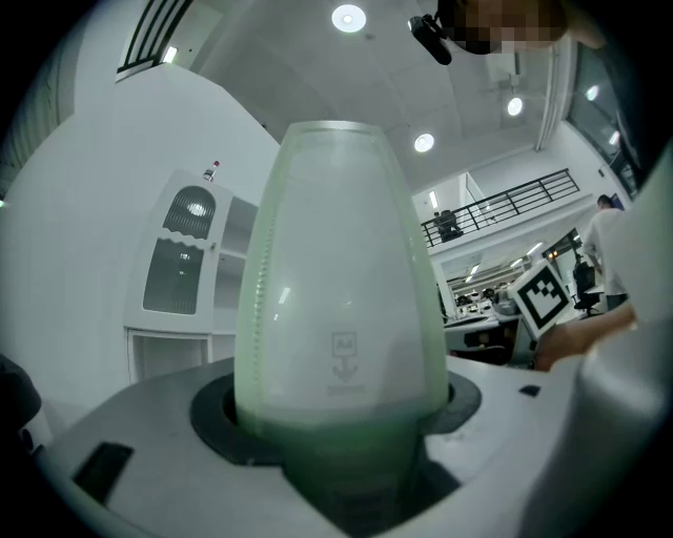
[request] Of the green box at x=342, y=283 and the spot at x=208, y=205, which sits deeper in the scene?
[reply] The spot at x=208, y=205 sits farther back.
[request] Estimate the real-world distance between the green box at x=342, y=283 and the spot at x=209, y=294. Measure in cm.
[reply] It comes to 62.7 cm.
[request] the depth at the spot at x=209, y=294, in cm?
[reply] 47.4 cm or so.
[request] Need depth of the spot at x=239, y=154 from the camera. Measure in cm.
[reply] Roughly 102.0 cm from the viewpoint.
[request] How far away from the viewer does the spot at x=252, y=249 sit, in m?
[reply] 0.074 m.
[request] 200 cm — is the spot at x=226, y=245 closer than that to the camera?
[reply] yes
